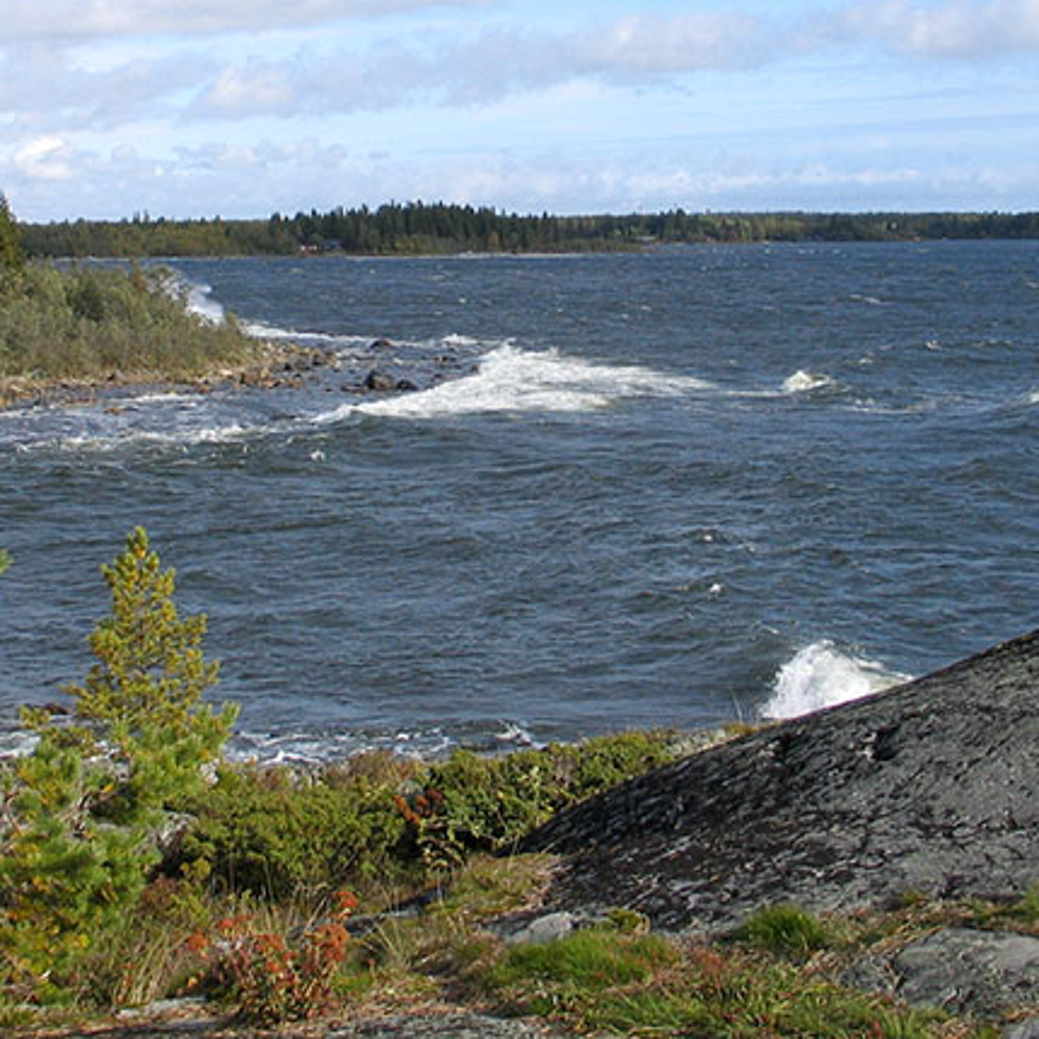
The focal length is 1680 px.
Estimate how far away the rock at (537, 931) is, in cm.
720.7
